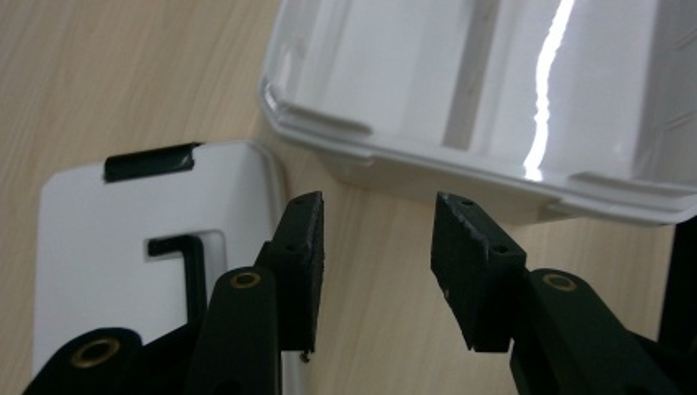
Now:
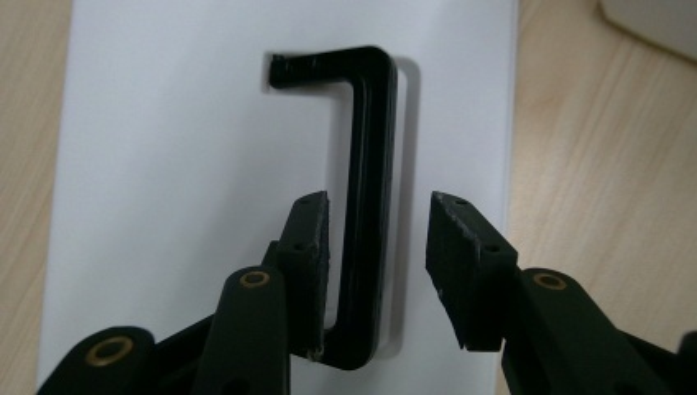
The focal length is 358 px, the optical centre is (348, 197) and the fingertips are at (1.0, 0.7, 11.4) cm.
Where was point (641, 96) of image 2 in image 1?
[366, 214]
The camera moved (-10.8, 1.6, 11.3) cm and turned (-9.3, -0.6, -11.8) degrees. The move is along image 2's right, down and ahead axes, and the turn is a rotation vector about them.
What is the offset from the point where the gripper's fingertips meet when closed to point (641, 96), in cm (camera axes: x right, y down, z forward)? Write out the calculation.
In image 1: (366, 214)
Lens distortion: small
With the camera's turn undone = (366, 214) rotated by (9.3, 0.6, 11.8) degrees = (372, 160)
Shift in x = 372 - 641 = -269 px
Pixels from centre = 372 - 348 = 24 px
Depth = (focal length * move right - pixels from centre * move ahead) / shift = (358 * (-10.8) - 24 * 11.3) / (-269) = (-3866.4 - 271.2) / (-269) = -4137.6 / (-269) = 15.4 cm
Right of the camera: about 12.8 cm
Down from the camera: about -4.4 cm
Offset = (right, down, depth) - fingertips = (12.8, -4.4, 15.4) - (1.0, 0.7, 11.4) = (11.8, -5.1, 4.0) cm
Between the fingers? no
